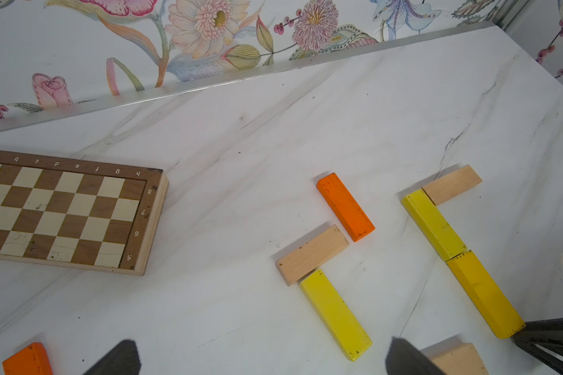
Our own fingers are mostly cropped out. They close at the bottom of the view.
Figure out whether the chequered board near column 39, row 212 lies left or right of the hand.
left
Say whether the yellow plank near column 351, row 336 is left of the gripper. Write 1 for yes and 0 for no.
0
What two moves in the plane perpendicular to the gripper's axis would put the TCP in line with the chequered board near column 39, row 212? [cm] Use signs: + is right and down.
-25.5, 5.0
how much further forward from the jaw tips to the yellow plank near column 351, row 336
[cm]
12.4
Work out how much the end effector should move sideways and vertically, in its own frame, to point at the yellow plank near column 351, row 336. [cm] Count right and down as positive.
9.1, 14.8
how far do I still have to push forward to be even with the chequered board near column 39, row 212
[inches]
7.8
